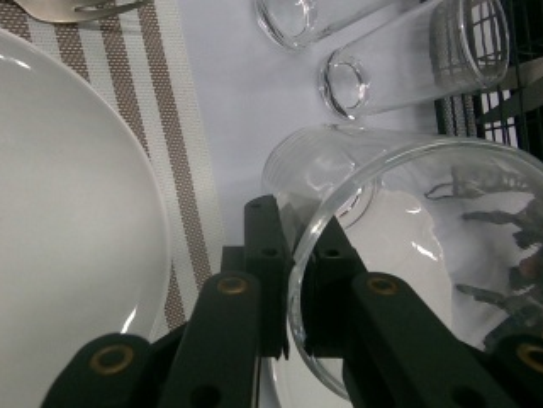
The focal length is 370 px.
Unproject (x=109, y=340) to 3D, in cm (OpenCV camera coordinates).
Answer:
(-2.6, 2.2, 5.7)

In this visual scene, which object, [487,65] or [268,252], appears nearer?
[268,252]

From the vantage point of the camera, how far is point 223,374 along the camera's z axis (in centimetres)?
5.0

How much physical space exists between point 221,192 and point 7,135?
4.62 inches

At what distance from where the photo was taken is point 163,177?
0.684ft

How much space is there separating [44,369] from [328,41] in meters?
0.291

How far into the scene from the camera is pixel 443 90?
0.232 m

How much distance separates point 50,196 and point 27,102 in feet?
0.145

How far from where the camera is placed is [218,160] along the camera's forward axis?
9.12 inches

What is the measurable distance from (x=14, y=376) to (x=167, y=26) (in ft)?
0.653

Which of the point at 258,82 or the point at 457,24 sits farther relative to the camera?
the point at 258,82

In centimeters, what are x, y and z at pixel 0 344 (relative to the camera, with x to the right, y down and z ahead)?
(-12.2, 6.3, 15.7)

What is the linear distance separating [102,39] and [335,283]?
0.183 m

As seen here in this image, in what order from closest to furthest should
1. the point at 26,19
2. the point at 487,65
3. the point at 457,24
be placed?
the point at 26,19
the point at 457,24
the point at 487,65

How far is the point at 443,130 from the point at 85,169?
310mm

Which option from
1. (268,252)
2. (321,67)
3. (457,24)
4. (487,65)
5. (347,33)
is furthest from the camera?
(347,33)

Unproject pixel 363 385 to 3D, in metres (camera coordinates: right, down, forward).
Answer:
(0.017, 0.033, 0.069)

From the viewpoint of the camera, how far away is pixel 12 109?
16.0cm

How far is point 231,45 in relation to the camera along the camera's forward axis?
0.241 m

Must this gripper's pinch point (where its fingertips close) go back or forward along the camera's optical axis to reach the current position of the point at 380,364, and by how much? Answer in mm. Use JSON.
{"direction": "back", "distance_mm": 55}

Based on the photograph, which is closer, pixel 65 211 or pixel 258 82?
pixel 65 211

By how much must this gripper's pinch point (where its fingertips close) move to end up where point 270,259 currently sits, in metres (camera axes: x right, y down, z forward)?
(-0.002, 0.005, -0.034)

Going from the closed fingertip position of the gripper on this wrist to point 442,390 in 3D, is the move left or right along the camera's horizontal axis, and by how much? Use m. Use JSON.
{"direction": "right", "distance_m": 0.020}

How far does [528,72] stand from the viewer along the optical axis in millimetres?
307

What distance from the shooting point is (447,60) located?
0.705 feet

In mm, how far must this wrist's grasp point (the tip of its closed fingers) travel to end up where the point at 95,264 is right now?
116

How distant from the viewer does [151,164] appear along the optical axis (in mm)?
204
